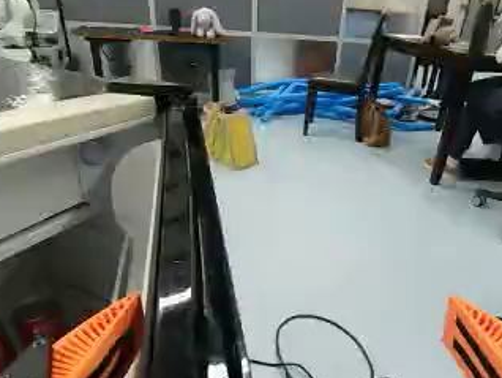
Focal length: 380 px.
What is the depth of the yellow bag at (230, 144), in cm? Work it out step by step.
True span ≈ 34.3 cm
Opposite edges: (225, 110), (234, 166)
Span in pixels = √((234 − 225)² + (166 − 110)²) = 57 px
Depth = focal length × true span / span in pixels = 380 × 34.3 / 57 = 228.7 cm
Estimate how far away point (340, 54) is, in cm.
382.3
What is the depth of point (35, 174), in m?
0.43
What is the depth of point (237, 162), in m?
2.39
